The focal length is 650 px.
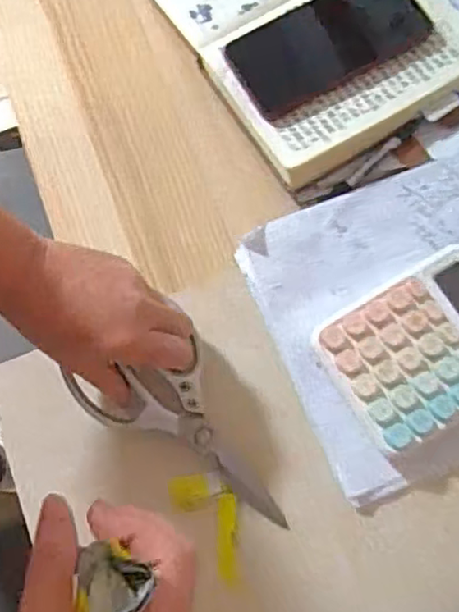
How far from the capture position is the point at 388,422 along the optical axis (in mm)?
464

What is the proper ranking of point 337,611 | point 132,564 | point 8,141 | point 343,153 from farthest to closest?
point 8,141 > point 343,153 > point 337,611 > point 132,564

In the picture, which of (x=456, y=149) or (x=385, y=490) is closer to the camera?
(x=385, y=490)

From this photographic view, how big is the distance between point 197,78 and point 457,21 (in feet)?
0.74

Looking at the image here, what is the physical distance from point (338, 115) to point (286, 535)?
1.046 feet

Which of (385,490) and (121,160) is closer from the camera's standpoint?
(385,490)

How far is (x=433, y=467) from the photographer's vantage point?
479mm

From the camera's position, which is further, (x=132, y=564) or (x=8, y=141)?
(x=8, y=141)

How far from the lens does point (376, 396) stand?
0.47 meters

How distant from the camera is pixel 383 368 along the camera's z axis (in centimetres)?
47.1

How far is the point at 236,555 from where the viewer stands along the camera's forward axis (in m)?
0.47

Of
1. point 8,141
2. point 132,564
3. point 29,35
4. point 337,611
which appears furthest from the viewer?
point 8,141

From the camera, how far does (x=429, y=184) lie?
20.47 inches

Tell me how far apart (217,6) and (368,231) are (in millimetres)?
237

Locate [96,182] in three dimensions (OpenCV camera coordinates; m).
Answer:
(-0.122, -0.114, 0.580)

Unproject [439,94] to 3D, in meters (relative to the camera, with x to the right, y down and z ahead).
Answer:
(0.171, -0.173, 0.525)

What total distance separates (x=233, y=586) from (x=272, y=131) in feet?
1.10

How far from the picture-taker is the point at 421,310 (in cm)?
47.9

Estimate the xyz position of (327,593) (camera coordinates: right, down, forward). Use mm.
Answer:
(64, 191, 460)

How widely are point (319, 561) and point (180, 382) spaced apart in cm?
15.4

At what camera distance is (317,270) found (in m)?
0.51

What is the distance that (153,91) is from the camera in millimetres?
553

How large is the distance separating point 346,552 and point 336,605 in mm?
34
